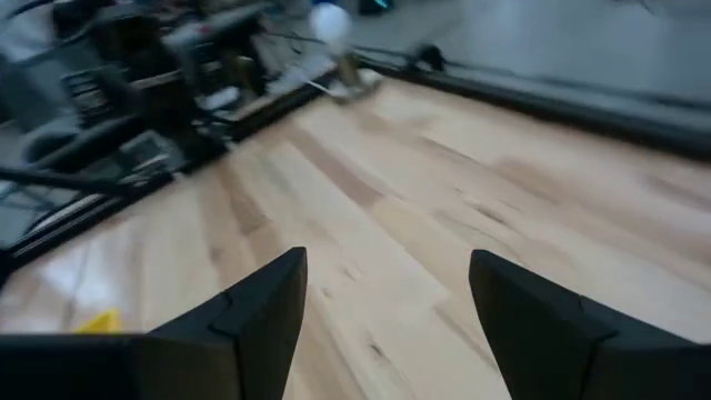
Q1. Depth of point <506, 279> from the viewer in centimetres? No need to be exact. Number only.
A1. 8

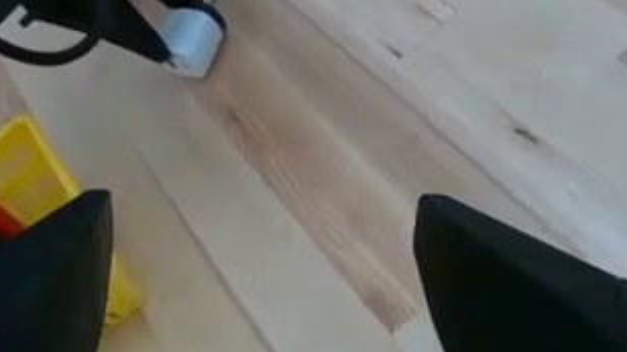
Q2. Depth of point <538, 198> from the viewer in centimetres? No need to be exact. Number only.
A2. 30

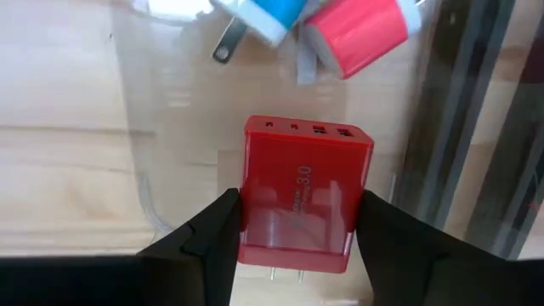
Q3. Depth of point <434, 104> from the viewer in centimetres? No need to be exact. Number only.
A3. 14

